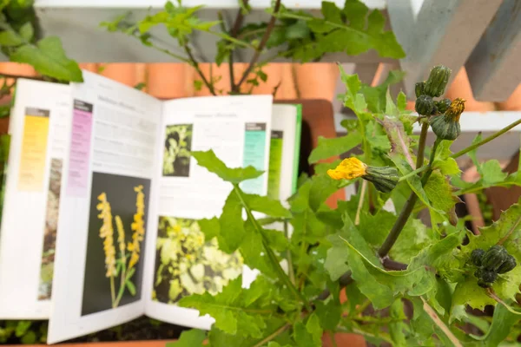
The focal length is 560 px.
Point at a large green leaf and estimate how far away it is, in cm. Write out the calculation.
Position in the image: (236, 307)
Opposite edges: (178, 304), (273, 309)
Span in pixels = sqrt((273 - 178)^2 + (309 - 304)^2) = 95 px
Actual span ≈ 6.4 cm
Distance = focal length * actual span / span in pixels = 560 * 6.4 / 95 = 37.7 cm
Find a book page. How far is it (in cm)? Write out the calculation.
Position in the image: (102, 209)
Opposite edges: (89, 331), (118, 84)
Span in pixels = sqrt((118 - 89)^2 + (331 - 84)^2) = 249 px
Actual span ≈ 22.1 cm
Distance = focal length * actual span / span in pixels = 560 * 22.1 / 249 = 49.7 cm
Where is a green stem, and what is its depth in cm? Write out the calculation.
Position in the image: (412, 196)
Opposite edges: (383, 257), (428, 123)
Span in pixels = sqrt((428 - 383)^2 + (257 - 123)^2) = 141 px
Actual span ≈ 7.6 cm
Distance = focal length * actual span / span in pixels = 560 * 7.6 / 141 = 30.2 cm
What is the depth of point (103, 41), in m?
0.54
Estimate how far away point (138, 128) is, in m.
0.53
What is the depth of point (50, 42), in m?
0.48
